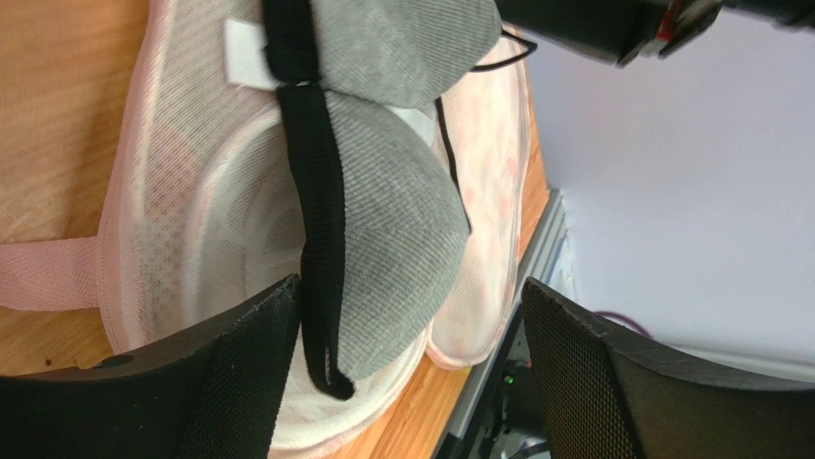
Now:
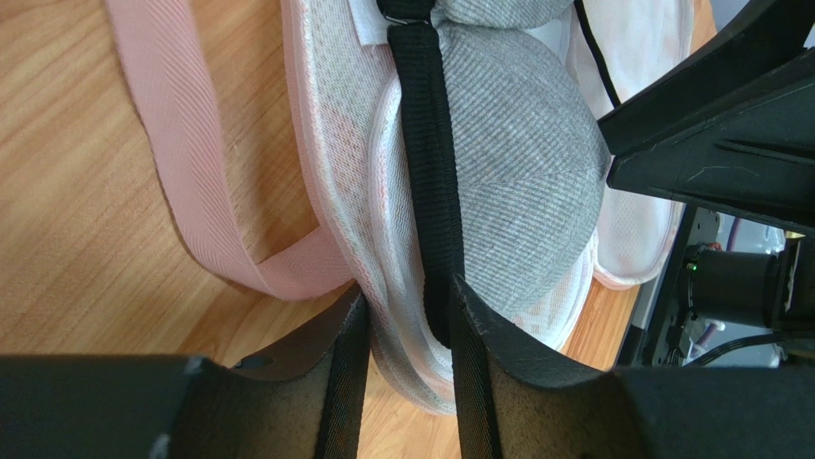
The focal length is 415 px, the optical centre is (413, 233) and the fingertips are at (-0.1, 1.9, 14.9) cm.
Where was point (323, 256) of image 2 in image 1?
[62, 271]
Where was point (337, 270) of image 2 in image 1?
[72, 292]
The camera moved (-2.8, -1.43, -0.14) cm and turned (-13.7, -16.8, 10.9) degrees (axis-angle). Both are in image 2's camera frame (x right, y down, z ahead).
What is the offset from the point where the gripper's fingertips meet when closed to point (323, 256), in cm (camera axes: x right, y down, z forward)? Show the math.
Match in image 1: (62, 271)
Lens distortion: small
Corrected for the turn = (62, 271) rotated by (13.7, 16.8, -10.9) degrees = (237, 217)
Parallax in x = 237 − 323 = -86 px
Pixels from centre = 237 − 413 = -176 px
Depth = (focal length × move right − pixels from centre × move ahead) ÷ parallax = (415 × (-2.8) − (-176) × (-0.14)) ÷ (-86) = (-1162 − 24.64) ÷ (-86) = -1186.64 ÷ (-86) = 13.8 cm
Right of the camera = (x − centre x) × depth ÷ focal length = (323 − 413) × 13.8 ÷ 415 = -3.0 cm
Down from the camera = (y − centre y) × depth ÷ focal length = (256 − 233) × 13.8 ÷ 415 = 0.8 cm
Offset = (right, down, depth) − fingertips = (-3.0, 0.8, 13.8) − (-0.1, 1.9, 14.9) = (-2.9, -1.1, -1.1) cm
Between the fingers? maybe
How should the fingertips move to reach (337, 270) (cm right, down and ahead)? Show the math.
Match in image 1: (72, 292)
Lens distortion: small
Corrected for the turn = (72, 292) rotated by (13.7, 16.8, -10.9) degrees = (249, 233)
Parallax in x = 249 − 337 = -88 px
Pixels from centre = 249 − 413 = -164 px
Depth = (focal length × move right − pixels from centre × move ahead) ÷ parallax = (415 × (-2.8) − (-164) × (-0.14)) ÷ (-88) = (-1162 − 22.96) ÷ (-88) = -1184.96 ÷ (-88) = 13.5 cm
Right of the camera = (x − centre x) × depth ÷ focal length = (337 − 413) × 13.5 ÷ 415 = -2.5 cm
Down from the camera = (y − centre y) × depth ÷ focal length = (270 − 233) × 13.5 ÷ 415 = 1.2 cm
Offset = (right, down, depth) − fingertips = (-2.5, 1.2, 13.5) − (-0.1, 1.9, 14.9) = (-2.4, -0.7, -1.4) cm
Between the fingers? maybe
